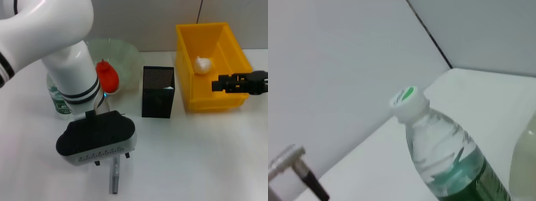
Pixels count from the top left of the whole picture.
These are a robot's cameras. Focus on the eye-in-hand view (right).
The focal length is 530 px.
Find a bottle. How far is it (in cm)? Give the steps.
Position in the image: (460, 185)
Endpoints: (427, 187), (480, 150)
Apparent size = sqrt((480 - 427)**2 + (187 - 150)**2) = 65 px
Physical size ~ 6.0 cm
Distance from the camera = focal length * physical size / apparent size = 530 * 6.0 / 65 = 48.9 cm
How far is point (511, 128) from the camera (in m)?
0.698
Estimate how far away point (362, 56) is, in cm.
92.4
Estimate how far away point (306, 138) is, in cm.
89.3
